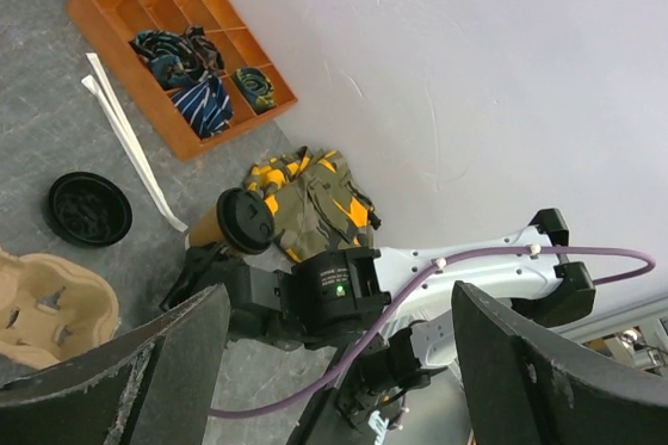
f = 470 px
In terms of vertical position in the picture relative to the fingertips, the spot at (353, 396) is further down.
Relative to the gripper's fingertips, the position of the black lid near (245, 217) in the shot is higher.
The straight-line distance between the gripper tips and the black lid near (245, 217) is 43.0 cm.
